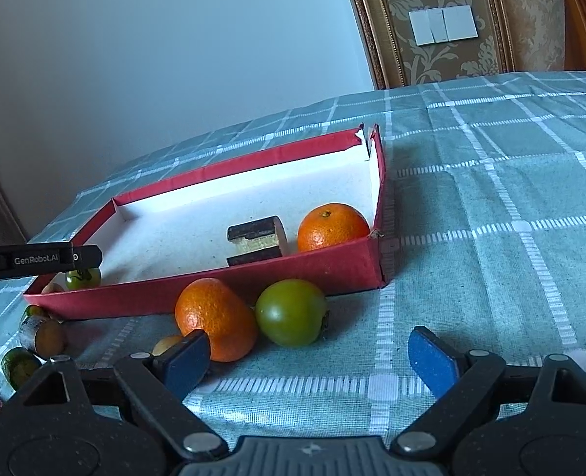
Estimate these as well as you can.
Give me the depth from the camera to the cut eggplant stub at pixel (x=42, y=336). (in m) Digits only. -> 0.221
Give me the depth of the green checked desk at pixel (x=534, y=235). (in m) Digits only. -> 0.188
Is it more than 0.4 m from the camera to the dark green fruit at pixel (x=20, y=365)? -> nope
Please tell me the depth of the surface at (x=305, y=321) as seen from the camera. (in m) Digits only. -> 0.167
